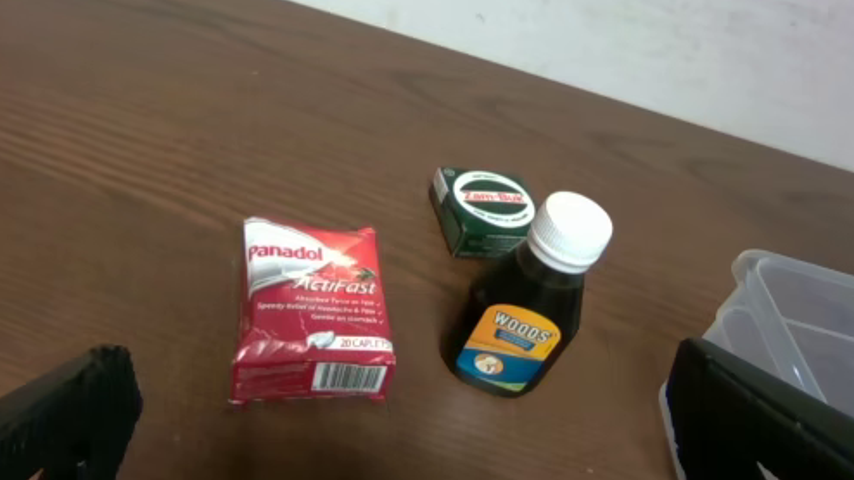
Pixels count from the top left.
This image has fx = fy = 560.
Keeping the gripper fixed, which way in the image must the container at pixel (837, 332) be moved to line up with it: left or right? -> left
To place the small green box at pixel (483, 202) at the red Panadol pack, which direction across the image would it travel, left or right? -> left
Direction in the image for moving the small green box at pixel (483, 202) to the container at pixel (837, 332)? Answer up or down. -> down
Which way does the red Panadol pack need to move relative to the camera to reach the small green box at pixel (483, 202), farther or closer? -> farther
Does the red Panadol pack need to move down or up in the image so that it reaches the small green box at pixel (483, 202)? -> up
